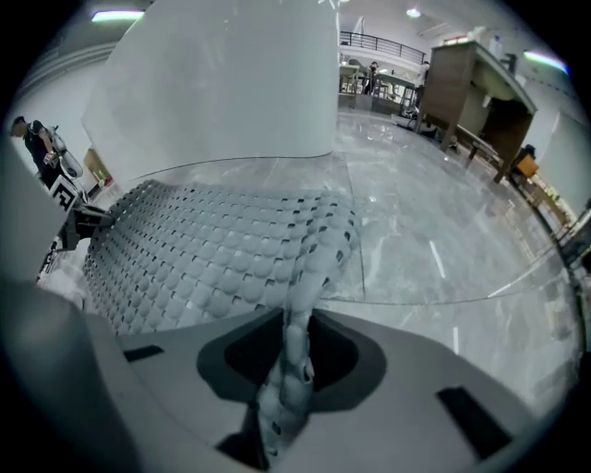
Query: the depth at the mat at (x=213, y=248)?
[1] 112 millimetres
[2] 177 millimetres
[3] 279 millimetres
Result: [2] 177 millimetres
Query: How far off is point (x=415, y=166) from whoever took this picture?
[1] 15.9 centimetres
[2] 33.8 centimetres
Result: [2] 33.8 centimetres
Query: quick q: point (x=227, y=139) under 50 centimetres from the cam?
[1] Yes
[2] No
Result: [1] Yes
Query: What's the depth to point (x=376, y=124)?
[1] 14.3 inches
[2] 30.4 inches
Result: [2] 30.4 inches
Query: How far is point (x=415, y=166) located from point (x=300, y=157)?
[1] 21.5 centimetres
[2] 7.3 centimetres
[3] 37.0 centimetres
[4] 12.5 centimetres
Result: [3] 37.0 centimetres
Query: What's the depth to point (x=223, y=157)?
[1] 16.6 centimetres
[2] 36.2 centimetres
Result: [2] 36.2 centimetres
